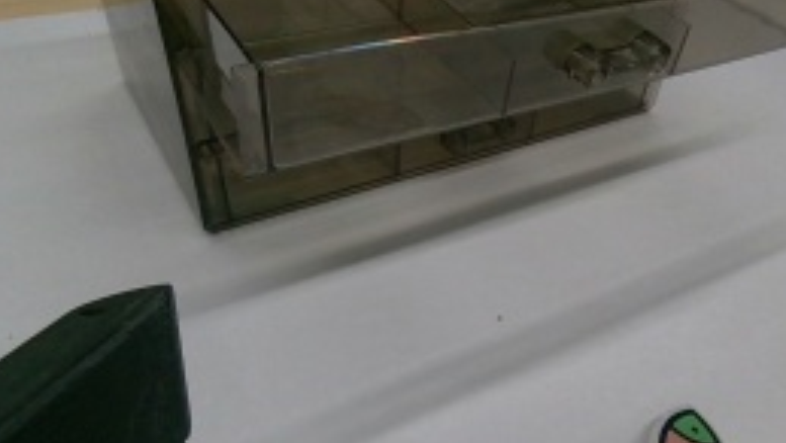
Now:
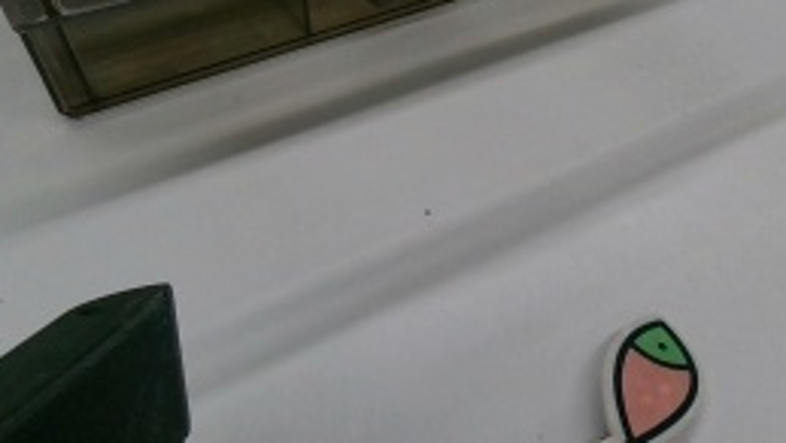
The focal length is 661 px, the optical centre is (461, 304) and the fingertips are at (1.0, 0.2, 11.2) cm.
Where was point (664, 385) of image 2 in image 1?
out of view
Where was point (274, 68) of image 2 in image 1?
[370, 199]
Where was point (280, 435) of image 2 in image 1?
out of view
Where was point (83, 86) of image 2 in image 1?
[226, 208]
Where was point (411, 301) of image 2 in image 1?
[489, 388]
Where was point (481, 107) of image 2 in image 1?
[536, 236]
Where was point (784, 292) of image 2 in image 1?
out of view
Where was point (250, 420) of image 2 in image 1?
out of view
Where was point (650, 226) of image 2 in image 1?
[679, 335]
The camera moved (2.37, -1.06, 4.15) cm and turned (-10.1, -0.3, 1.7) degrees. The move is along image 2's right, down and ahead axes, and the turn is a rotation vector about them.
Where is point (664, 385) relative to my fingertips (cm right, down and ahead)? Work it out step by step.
Same point in image 1: out of view, so can't triangulate
Depth ≈ 15.6 cm
Right of the camera = (x − centre x) × depth / focal length = (664 − 461) × 15.6 / 661 = 4.8 cm
Down from the camera = (y − centre y) × depth / focal length = (385 − 304) × 15.6 / 661 = 1.9 cm
Offset = (right, down, depth) − fingertips = (4.8, 1.9, 15.6) − (1.0, 0.2, 11.2) = (3.8, 1.7, 4.4) cm
Between the fingers? no
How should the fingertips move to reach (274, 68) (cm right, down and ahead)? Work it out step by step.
Same point in image 1: (370, 199)
Lens distortion: small
Corrected for the turn = (370, 199) rotated by (10.1, 0.3, -1.7) degrees = (365, 78)
Shift in x = 365 − 274 = 91 px
Pixels from centre = 365 − 461 = -96 px
Depth = (focal length × move right − pixels from centre × move ahead) / shift = (661 × 2.37 − (-96) × 4.15) / 91 = (1566.57 − (-398.4)) / 91 = 1964.97 / 91 = 21.6 cm
Right of the camera = (x − centre x) × depth / focal length = (274 − 461) × 21.6 / 661 = -6.1 cm
Down from the camera = (y − centre y) × depth / focal length = (68 − 304) × 21.6 / 661 = -7.7 cm
Offset = (right, down, depth) − fingertips = (-6.1, -7.7, 21.6) − (1.0, 0.2, 11.2) = (-7.1, -7.9, 10.4) cm
Between the fingers? no
